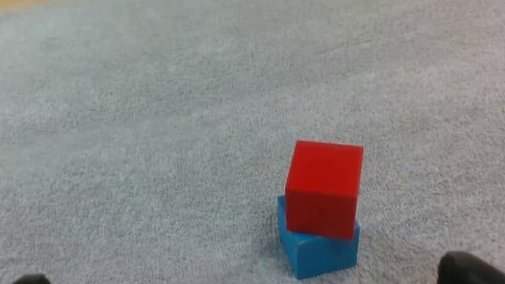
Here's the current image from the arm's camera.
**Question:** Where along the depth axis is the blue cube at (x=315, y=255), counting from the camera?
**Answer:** 309 mm or so.

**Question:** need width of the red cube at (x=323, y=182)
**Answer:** Maybe 34 mm.

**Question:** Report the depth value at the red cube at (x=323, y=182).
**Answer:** Maybe 285 mm.

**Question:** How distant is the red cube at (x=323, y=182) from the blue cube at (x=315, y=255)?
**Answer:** That's roughly 46 mm.

